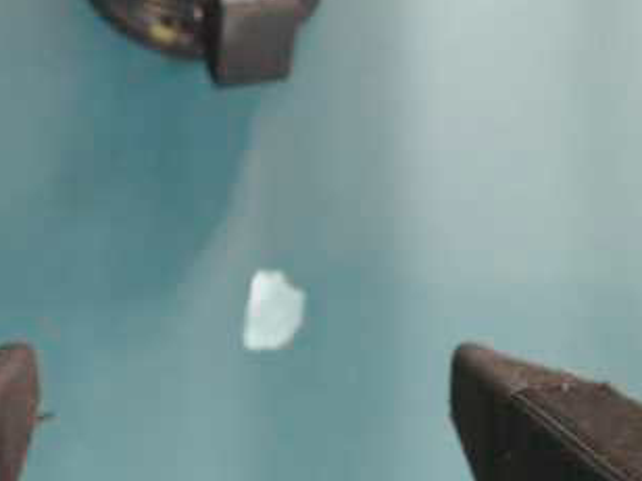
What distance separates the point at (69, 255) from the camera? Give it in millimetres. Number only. 291
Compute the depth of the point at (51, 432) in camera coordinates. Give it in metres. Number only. 0.274
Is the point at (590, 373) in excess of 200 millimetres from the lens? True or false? true
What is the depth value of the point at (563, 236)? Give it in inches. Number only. 12.0
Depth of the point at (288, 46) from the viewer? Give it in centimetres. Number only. 26.7
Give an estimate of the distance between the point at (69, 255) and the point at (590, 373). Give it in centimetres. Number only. 11.8
